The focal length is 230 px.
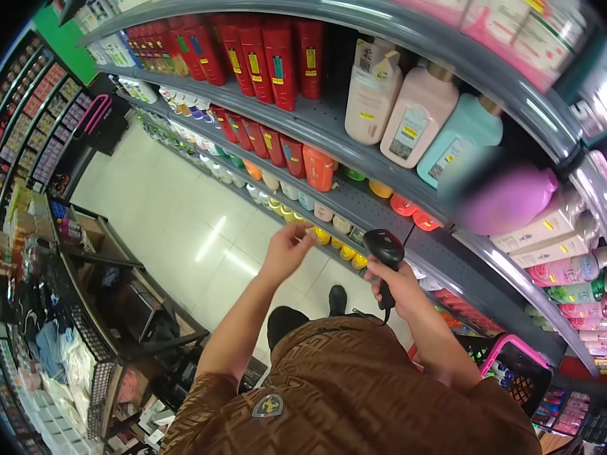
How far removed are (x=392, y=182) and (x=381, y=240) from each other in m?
0.111

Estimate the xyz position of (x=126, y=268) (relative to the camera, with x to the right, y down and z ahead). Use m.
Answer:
(-1.257, 0.266, 1.280)

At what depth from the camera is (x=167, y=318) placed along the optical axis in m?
1.228

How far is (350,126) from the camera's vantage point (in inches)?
14.78

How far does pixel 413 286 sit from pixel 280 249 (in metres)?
0.255

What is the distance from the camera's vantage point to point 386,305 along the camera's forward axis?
42.4cm

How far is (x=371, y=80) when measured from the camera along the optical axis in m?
0.257

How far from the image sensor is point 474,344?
638 mm

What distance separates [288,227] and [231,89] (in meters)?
0.364

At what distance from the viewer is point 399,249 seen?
0.396 m

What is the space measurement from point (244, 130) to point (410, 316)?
2.170 ft

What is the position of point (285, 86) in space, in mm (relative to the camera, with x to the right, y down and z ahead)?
(-35, -264, 378)

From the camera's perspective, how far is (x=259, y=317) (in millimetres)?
413

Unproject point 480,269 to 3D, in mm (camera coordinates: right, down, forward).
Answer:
(610, 136, 625)

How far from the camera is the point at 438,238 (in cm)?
66.7

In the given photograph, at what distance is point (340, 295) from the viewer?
137.1 cm
